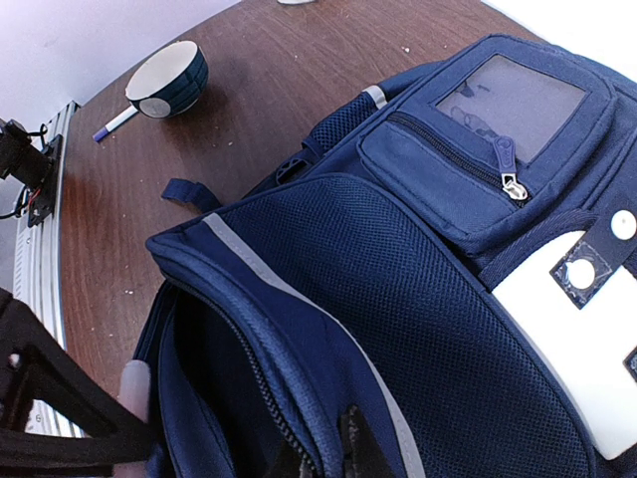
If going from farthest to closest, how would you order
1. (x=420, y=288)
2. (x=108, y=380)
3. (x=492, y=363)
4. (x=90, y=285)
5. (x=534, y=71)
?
(x=90, y=285) > (x=108, y=380) > (x=534, y=71) > (x=420, y=288) > (x=492, y=363)

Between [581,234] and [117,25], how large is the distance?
74.0 centimetres

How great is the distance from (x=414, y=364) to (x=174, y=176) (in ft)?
1.071

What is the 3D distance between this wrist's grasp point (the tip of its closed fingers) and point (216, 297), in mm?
50

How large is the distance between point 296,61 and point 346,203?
0.951ft

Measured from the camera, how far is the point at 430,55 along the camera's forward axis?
34.1 centimetres

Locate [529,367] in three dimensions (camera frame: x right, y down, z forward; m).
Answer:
(0.084, 0.054, 0.114)

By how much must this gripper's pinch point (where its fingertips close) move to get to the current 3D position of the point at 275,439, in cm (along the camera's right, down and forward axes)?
(-2.6, 4.7, 5.5)

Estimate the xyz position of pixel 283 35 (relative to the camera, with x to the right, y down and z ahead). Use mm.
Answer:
(-59, -287, 423)

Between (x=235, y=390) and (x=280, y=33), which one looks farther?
(x=280, y=33)

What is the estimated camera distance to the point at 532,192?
15.0 centimetres

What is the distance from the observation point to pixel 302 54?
1.286 feet

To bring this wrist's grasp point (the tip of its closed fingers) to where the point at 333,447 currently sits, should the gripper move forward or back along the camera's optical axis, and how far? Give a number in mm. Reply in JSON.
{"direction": "back", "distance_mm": 25}

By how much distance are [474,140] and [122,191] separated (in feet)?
1.291

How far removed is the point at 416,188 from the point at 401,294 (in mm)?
61

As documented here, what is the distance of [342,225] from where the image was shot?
0.601 ft

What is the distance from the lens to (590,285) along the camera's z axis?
116 mm

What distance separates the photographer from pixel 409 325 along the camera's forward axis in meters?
0.148

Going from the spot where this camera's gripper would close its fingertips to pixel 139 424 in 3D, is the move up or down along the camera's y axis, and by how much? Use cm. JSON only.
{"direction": "down", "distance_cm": 2.7}

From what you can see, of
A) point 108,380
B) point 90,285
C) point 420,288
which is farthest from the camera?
point 90,285

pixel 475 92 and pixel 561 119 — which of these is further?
pixel 475 92

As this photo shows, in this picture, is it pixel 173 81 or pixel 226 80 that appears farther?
pixel 226 80

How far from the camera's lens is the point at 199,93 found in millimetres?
381

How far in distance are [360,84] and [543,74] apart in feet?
0.677

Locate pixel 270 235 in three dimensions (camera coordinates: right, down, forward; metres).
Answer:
(-0.031, -0.001, 0.190)

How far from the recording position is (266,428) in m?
0.152

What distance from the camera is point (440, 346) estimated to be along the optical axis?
13.8cm
